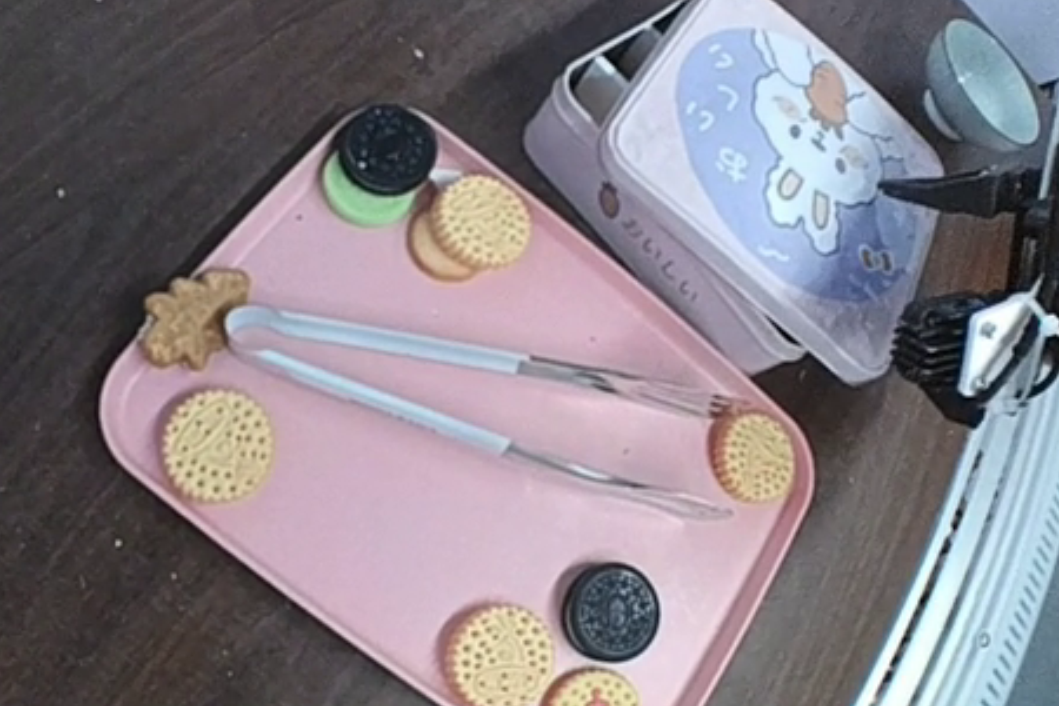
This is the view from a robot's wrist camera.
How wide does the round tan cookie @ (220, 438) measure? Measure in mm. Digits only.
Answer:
45
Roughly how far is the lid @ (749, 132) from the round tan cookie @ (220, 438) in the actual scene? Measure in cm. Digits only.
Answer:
28.8
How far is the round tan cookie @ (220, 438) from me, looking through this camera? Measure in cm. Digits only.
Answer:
31.9
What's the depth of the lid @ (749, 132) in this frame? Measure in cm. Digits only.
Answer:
35.3
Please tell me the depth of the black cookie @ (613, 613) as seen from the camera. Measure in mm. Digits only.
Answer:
343
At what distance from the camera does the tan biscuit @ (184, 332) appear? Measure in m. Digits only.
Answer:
0.318
